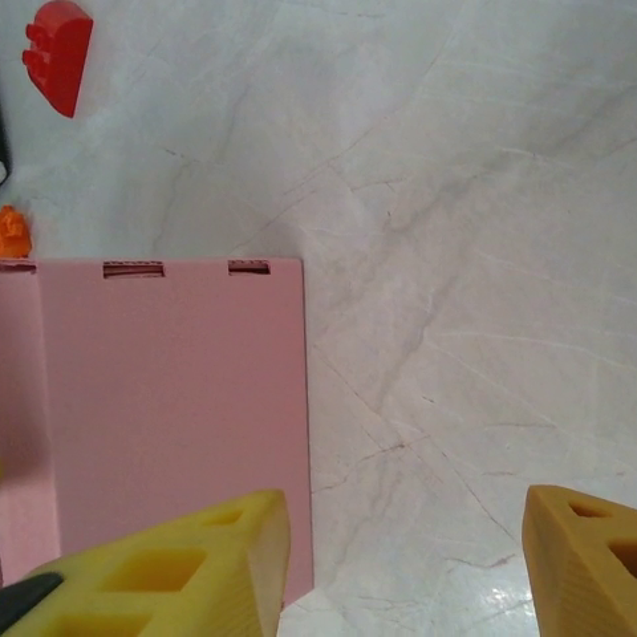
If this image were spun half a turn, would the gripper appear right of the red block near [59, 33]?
no

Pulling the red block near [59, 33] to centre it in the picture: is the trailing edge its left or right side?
left

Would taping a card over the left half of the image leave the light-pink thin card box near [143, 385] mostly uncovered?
no

